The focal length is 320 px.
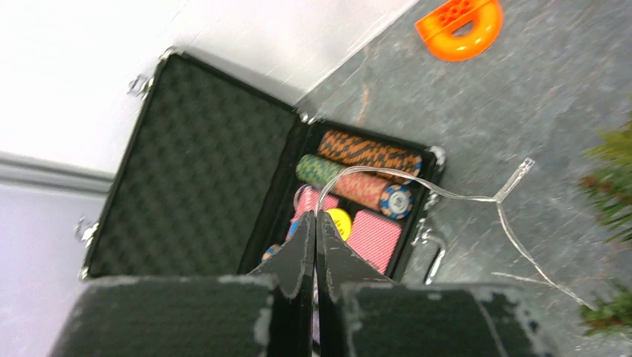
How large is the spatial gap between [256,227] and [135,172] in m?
0.184

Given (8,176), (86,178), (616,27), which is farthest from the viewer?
(86,178)

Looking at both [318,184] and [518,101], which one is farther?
[318,184]

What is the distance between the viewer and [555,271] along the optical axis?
33.1 cm

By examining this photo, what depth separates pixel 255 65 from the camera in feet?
1.515

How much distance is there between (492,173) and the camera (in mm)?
379

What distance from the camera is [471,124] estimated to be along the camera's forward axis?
0.401m

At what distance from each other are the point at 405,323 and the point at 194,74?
0.429m

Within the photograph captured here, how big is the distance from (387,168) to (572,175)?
19.5cm

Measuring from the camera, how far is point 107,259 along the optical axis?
391 millimetres

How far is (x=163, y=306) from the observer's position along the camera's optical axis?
0.103 ft

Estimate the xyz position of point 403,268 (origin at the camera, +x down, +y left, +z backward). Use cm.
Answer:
(10.9, -10.1, -39.5)

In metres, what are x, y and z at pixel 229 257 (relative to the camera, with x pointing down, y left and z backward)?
(0.117, 0.139, -0.486)

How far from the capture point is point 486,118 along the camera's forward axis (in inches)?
15.50

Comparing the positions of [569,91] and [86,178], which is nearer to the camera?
[569,91]

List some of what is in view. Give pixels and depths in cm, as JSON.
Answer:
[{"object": "open poker-chip case", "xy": [193, 171], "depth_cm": 42.8}]

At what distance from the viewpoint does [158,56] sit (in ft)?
1.276

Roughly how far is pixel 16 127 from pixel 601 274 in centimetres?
66.6
